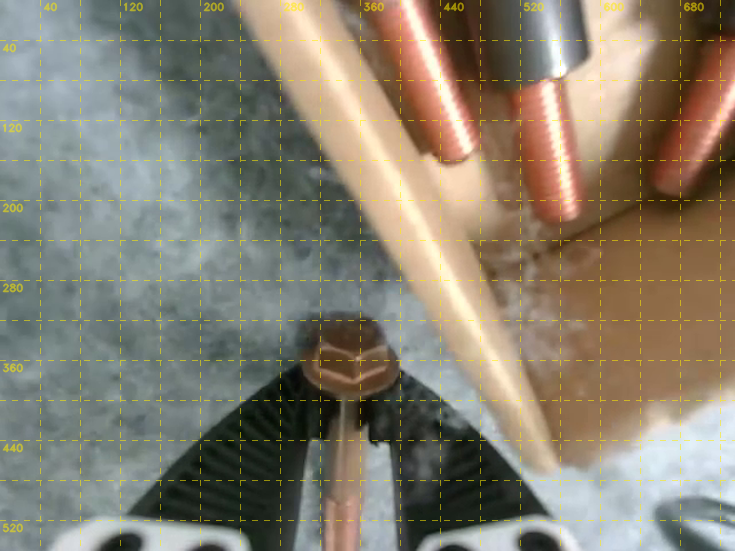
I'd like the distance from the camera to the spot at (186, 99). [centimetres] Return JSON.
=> {"estimate_cm": 9}
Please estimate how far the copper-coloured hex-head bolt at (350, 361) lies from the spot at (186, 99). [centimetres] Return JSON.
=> {"estimate_cm": 6}
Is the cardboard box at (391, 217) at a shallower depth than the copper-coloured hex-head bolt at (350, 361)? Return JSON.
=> {"estimate": true}
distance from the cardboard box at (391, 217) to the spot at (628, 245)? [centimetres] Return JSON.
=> {"estimate_cm": 6}
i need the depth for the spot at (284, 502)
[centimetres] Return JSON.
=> {"estimate_cm": 9}
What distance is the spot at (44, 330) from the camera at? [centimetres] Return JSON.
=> {"estimate_cm": 11}
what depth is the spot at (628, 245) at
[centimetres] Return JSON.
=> {"estimate_cm": 9}
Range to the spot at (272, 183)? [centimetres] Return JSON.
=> {"estimate_cm": 10}
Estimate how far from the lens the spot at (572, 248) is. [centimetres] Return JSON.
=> {"estimate_cm": 10}
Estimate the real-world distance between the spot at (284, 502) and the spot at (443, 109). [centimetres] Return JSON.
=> {"estimate_cm": 7}
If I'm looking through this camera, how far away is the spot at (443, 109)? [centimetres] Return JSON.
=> {"estimate_cm": 9}
